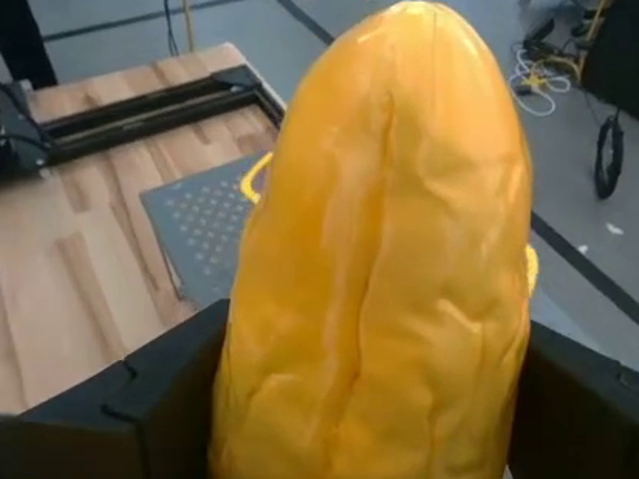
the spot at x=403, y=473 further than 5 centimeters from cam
Yes.
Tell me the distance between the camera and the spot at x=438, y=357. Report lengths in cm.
6.6
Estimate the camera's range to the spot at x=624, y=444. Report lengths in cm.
6.1
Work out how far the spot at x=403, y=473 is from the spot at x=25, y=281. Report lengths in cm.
58.0
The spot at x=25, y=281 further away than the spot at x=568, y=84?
No.
